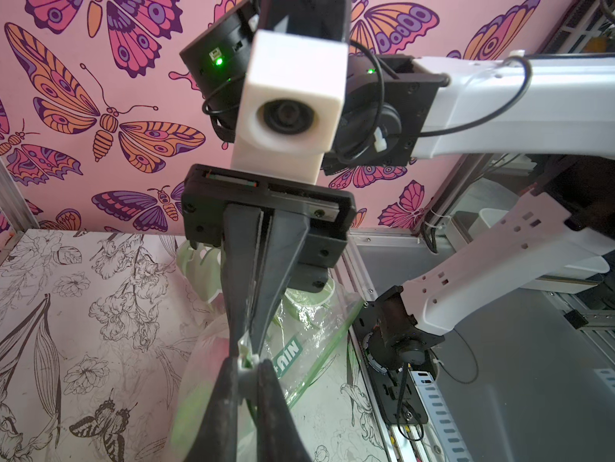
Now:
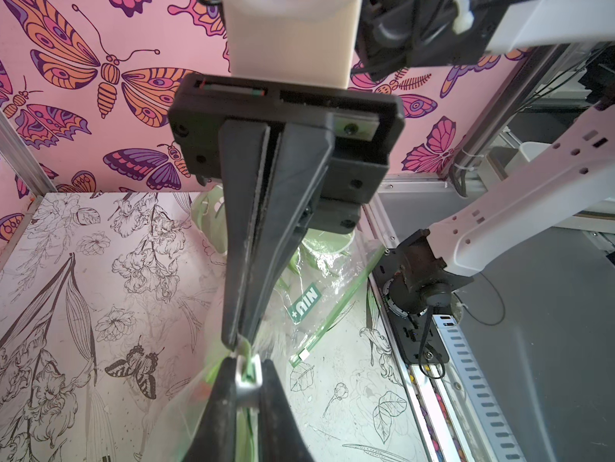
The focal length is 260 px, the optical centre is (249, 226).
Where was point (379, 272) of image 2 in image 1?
[359, 325]
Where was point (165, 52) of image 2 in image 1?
[162, 109]
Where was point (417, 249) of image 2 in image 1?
[392, 305]
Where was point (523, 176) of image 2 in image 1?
[481, 246]
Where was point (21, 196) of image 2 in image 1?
[0, 231]
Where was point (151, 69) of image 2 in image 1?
[149, 123]
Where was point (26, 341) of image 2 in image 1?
out of view
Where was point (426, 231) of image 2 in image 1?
[400, 288]
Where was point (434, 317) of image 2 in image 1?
[413, 374]
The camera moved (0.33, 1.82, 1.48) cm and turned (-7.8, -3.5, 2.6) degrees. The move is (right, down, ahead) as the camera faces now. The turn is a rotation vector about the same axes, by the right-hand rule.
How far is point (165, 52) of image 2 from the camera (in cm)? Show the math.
Same point in image 1: (162, 109)
Lens distortion: small, but non-square pixels can throw off triangulation
Depth by eye ≈ 44.4 cm
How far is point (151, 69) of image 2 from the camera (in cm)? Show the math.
Same point in image 1: (149, 123)
Lens distortion: small, but non-square pixels can throw off triangulation
Depth by eye ≈ 46.4 cm
